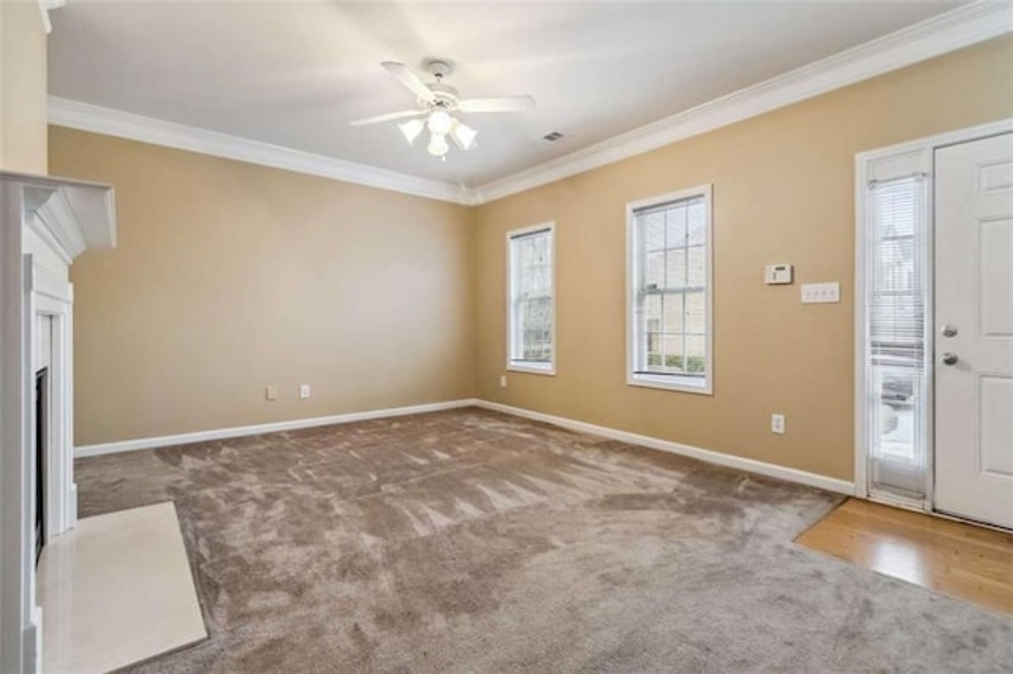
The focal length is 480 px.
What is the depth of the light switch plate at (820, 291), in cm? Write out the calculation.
Edge pixels: (800, 293), (840, 292)
Real size ≈ 26.3 cm
Size in the image = √((840 - 800)² + (293 - 292)²) = 40 px
Distance from the camera = focal length · real size / size in the image = 480 · 26.3 / 40 = 315.6 cm
